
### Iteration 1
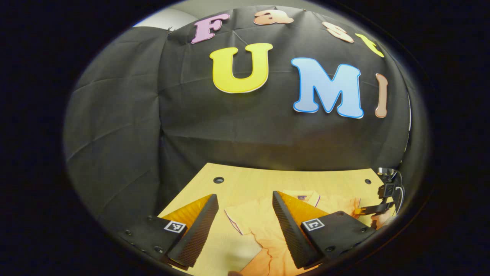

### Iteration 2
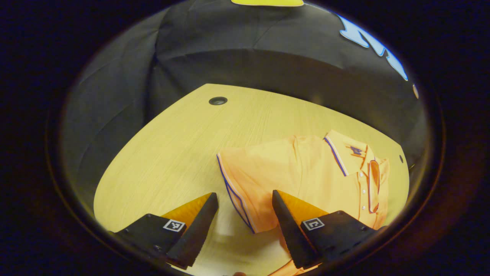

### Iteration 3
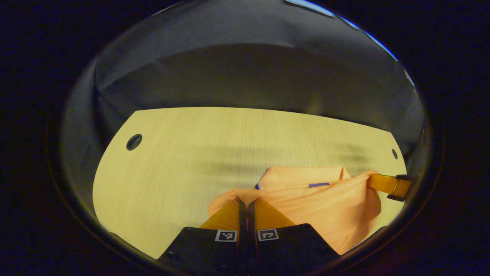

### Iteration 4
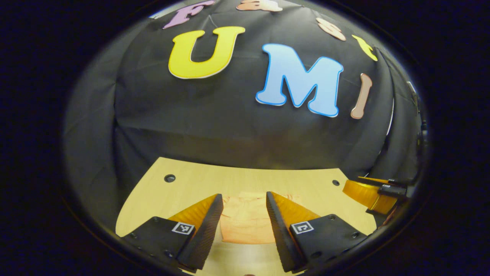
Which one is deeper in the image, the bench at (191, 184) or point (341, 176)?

Point (341, 176)

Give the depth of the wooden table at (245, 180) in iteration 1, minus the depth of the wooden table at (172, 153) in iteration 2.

16.5 inches

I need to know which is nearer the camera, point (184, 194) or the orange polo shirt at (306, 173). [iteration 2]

Point (184, 194)

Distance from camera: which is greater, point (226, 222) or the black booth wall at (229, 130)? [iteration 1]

The black booth wall at (229, 130)

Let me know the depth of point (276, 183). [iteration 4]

21.9 inches

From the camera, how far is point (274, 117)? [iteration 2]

11.8 inches

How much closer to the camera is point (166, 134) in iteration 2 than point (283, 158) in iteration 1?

16.3 inches

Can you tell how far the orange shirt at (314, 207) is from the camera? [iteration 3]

5.8 inches

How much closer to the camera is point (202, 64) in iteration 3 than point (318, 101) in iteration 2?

6.2 inches

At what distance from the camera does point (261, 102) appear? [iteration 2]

14.3 inches

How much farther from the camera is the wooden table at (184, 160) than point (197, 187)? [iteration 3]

1.4 inches

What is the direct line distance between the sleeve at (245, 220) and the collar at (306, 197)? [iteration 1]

11.5 inches

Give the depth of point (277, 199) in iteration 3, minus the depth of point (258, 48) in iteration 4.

-8.8 inches

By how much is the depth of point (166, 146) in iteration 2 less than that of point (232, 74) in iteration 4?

9.1 inches

